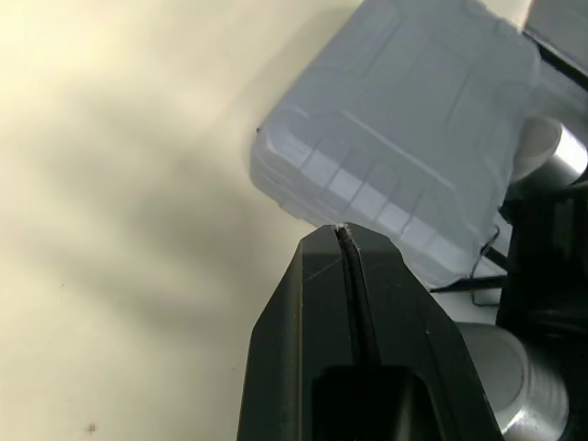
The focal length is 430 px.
How far does the camera sit from the spot at <577, 398>? A rough figure will do. I'd estimate 28 centimetres.
How far does the camera sit from the spot at <509, 137>? A rough figure will do. I'd estimate 22 centimetres.
How far does the camera sit from the spot at <486, 89>? A rough figure will do. I'd estimate 23 centimetres.
How far does the camera sit from the spot at <418, 78>? A rough figure will do. I'd estimate 22 centimetres.
How far does the camera sit from the spot at <429, 109>? A rough figure will do. I'd estimate 21 centimetres.
How far does the camera sit from the spot at <414, 204>? A rough figure will do. I'd estimate 18 centimetres.
How far does the spot at <147, 157> lie from the point of view of this shot? A rough figure will do. Roughly 19 centimetres from the viewpoint.
